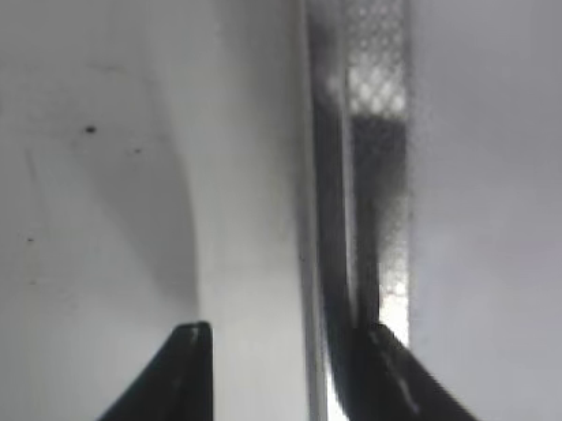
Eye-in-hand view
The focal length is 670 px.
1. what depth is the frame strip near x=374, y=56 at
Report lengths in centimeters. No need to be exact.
11 centimeters
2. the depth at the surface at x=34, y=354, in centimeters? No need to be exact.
13 centimeters
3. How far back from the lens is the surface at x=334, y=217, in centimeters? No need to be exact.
12 centimeters
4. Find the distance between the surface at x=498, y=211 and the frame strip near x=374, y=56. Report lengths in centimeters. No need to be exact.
4 centimeters
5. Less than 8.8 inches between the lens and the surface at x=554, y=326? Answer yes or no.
Yes
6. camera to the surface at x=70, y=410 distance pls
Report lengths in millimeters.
137 millimeters
